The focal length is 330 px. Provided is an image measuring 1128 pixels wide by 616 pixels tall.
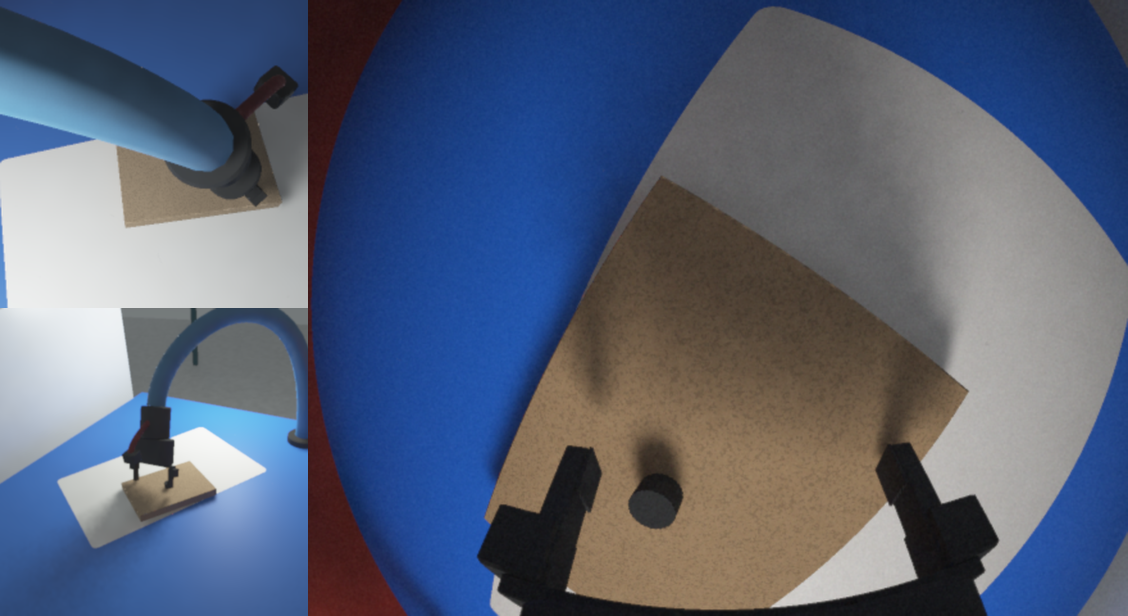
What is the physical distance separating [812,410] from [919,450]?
0.048 meters

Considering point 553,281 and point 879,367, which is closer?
point 879,367

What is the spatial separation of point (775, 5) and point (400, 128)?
0.991ft

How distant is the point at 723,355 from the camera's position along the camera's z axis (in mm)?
111

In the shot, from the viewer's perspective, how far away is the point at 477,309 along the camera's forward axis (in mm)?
146

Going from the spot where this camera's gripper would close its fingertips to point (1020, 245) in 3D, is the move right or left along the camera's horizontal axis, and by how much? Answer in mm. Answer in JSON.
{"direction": "right", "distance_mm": 139}

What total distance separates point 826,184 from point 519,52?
0.208 metres

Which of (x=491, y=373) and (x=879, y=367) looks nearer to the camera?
(x=879, y=367)

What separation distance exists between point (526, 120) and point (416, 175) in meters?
0.111

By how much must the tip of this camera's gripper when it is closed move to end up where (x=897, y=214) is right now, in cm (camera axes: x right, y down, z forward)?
(6.6, -9.0, 2.3)

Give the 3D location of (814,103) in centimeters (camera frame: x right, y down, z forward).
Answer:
(4.3, -9.0, 12.4)

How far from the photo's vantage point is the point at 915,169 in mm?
120

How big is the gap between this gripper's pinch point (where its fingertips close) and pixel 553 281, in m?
0.113

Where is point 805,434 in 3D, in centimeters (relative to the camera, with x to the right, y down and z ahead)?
(3.1, 4.4, 10.8)

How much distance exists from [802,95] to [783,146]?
0.029m

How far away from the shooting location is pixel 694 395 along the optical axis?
112 mm

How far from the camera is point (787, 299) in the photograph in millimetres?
108

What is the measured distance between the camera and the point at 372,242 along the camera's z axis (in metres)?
0.163

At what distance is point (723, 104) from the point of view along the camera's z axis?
129mm

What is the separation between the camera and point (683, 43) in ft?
0.430

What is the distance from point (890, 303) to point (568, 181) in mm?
152

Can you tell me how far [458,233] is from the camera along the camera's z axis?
14.8cm

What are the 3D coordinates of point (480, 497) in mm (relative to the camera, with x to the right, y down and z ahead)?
(-152, 122, 151)

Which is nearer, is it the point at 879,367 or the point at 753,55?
the point at 879,367
